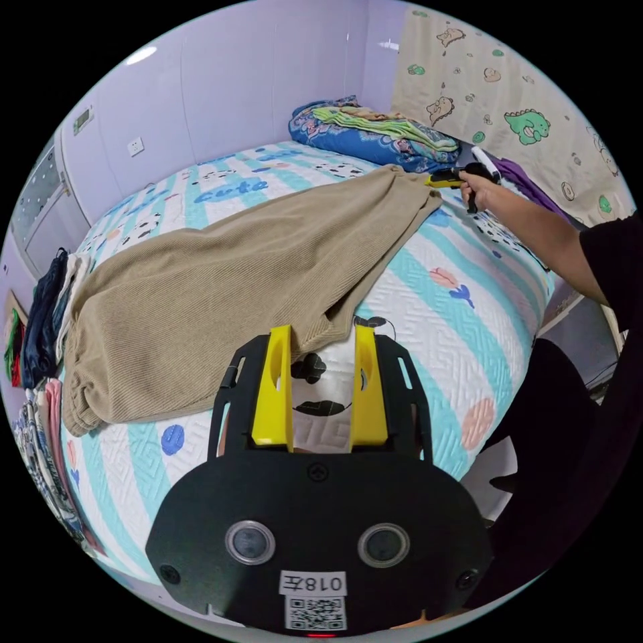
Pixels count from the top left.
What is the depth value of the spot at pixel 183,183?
594 mm.
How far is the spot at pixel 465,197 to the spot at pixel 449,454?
594 mm.
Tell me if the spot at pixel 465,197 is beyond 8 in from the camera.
Yep.
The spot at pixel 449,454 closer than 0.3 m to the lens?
Yep.
